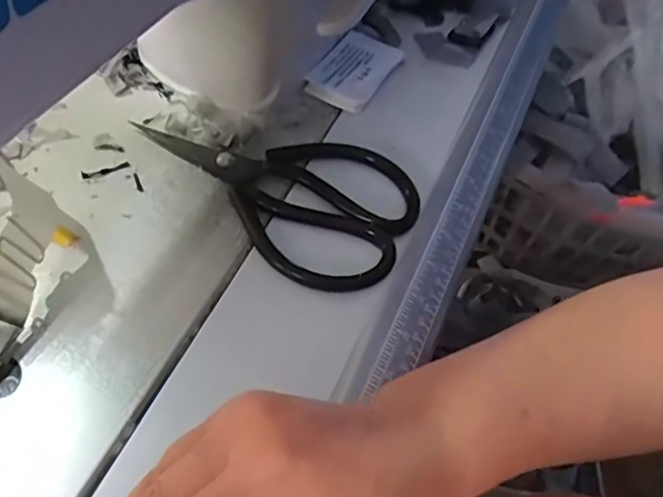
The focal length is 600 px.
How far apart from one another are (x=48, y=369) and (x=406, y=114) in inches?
13.81

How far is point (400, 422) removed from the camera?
0.800 ft

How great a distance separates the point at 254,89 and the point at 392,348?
18.7 centimetres

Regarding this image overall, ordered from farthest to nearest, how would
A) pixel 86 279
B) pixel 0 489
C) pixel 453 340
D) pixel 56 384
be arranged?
pixel 453 340 → pixel 86 279 → pixel 56 384 → pixel 0 489

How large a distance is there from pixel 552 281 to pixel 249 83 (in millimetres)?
505

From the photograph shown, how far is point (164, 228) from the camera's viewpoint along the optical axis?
34.9cm

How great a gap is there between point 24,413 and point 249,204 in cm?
16.6

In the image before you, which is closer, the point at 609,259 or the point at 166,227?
the point at 166,227

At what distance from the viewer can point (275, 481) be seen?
197mm

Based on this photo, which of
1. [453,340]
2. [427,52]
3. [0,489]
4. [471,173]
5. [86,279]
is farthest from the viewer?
[453,340]

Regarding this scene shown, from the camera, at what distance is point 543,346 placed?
29.7 centimetres

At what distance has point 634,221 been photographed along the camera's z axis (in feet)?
1.870

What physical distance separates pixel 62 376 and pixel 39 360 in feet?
0.052

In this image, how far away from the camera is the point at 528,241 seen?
0.690 metres

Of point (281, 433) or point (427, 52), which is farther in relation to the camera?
point (427, 52)

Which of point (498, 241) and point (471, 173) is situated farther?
point (498, 241)

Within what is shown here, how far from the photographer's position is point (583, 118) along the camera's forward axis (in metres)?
0.576

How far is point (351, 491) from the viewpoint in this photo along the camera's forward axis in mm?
206

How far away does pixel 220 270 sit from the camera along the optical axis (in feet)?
1.112

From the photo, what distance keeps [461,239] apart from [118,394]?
22.8 centimetres

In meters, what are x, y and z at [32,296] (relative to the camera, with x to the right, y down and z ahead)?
(-0.159, 0.026, 0.308)

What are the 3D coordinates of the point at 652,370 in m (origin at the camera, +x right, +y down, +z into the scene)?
(0.158, 0.060, 0.306)

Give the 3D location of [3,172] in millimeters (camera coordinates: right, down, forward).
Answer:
(-188, -44, 330)
